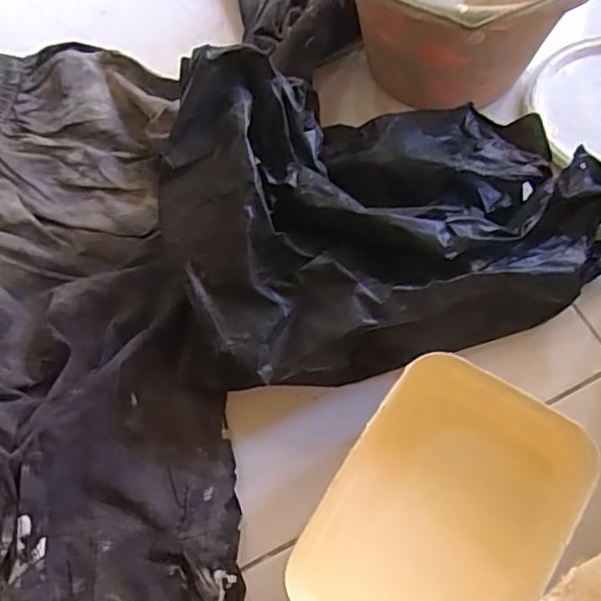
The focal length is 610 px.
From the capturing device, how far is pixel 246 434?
47.9cm

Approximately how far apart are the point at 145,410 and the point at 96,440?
0.144 ft

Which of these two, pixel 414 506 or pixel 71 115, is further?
pixel 71 115

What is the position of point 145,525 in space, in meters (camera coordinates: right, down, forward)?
(-0.117, 0.170, 0.449)

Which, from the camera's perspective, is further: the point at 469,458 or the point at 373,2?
the point at 373,2

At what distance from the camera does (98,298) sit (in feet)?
1.618

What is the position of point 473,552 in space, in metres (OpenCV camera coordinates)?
(0.119, 0.174, 0.414)

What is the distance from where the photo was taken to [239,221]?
0.434 metres

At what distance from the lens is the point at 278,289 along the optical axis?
445 mm

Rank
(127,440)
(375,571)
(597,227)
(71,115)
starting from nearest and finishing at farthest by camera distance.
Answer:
(375,571)
(127,440)
(597,227)
(71,115)

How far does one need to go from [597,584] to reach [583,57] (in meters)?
0.538

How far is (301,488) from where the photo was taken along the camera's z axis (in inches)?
18.62

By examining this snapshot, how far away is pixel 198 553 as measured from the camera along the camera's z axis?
425 millimetres

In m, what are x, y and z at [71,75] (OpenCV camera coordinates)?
(-0.235, -0.231, 0.638)

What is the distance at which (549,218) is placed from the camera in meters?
0.526

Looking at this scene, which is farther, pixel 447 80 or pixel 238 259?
pixel 447 80

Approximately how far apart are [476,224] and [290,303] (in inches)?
5.77

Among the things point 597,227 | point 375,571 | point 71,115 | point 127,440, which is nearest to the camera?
point 375,571

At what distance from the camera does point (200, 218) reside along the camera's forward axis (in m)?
0.451

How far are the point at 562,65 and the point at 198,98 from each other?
0.376 m

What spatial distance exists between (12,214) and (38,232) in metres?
0.029

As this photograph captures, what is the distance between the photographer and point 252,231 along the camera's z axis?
1.405 ft

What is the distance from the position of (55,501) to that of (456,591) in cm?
29.8
